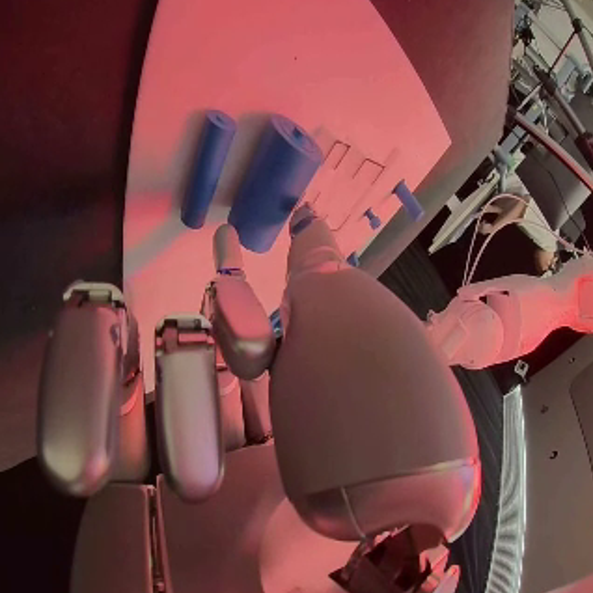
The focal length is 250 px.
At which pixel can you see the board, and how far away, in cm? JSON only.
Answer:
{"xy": [291, 17], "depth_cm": 8.2}

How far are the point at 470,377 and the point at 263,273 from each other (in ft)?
7.824

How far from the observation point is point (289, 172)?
117 millimetres

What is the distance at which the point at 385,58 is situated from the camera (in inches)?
4.98

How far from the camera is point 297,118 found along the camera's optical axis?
0.420 ft

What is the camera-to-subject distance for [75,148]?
68 mm

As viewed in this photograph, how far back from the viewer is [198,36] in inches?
2.70

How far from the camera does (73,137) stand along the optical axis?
0.065m

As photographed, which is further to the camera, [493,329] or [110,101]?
[493,329]

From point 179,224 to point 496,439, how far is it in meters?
2.795

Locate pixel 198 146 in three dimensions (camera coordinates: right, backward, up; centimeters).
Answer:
(-4.3, -9.9, 5.4)

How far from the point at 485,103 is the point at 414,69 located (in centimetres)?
26.2

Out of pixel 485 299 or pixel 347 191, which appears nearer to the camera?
pixel 347 191

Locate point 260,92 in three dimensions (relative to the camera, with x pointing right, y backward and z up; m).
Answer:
(-0.016, -0.103, 0.077)

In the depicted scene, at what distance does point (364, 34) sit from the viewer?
0.347 ft

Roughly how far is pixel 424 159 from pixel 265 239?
25.9cm

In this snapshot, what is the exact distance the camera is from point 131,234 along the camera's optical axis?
0.374 ft

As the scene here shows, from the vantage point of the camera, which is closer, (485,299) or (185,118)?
(185,118)

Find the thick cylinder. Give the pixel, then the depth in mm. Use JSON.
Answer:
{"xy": [275, 183], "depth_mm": 121}
